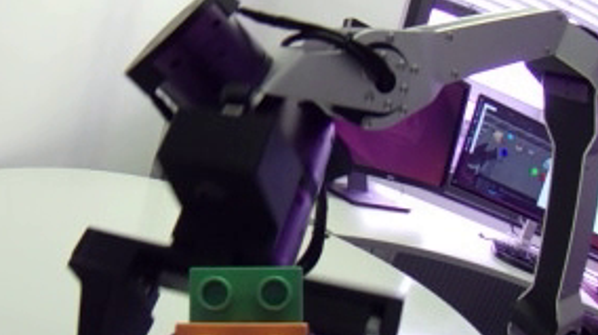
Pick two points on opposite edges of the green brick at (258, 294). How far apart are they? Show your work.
True span ≈ 2.9 cm
Edges: (190, 294), (302, 294)
Span in pixels = 302 − 190 = 112 px
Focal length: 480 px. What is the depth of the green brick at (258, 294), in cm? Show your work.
Distance = focal length × true span ÷ span in pixels = 480 × 2.9 ÷ 112 = 12.4 cm
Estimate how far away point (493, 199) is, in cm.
161.7
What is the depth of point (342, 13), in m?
2.017
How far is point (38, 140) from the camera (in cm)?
95.0
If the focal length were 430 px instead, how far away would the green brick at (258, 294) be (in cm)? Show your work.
Distance = focal length × true span ÷ span in pixels = 430 × 2.9 ÷ 112 = 11.1 cm
